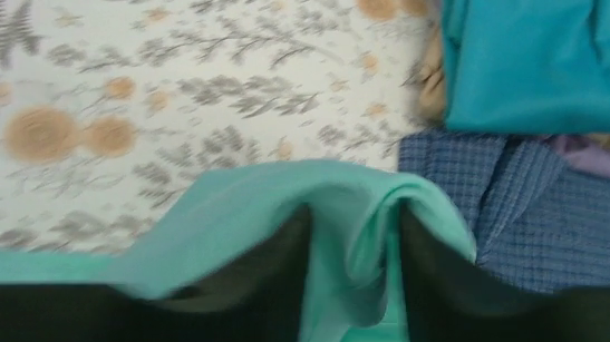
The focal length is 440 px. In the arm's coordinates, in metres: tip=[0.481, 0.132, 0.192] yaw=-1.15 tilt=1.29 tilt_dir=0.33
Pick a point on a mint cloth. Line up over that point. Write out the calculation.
Mint cloth: at (340, 198)
Going straight down, the gripper lands at: (353, 212)
Error right in the image ≈ -0.006 m
Error up in the image ≈ 0.003 m
Image right, in the arm's axes = (cos(yaw), sin(yaw)) = (cos(-1.15), sin(-1.15)) = (0.408, -0.913)
Image up, in the arm's axes = (-sin(yaw), cos(yaw)) = (0.913, 0.408)
Move = error right × image right + error up × image up = -0.006 × (0.408, -0.913) + 0.003 × (0.913, 0.408) = (0.000, 0.007) m
New position = tip + move = (0.481, 0.132) + (0.000, 0.007) = (0.481, 0.139) m
Length of the move = √(0.000² + 0.007²) = 0.007 m
Lined up before the move (within 0.02 m)? 0.007 < 0.02, so yes
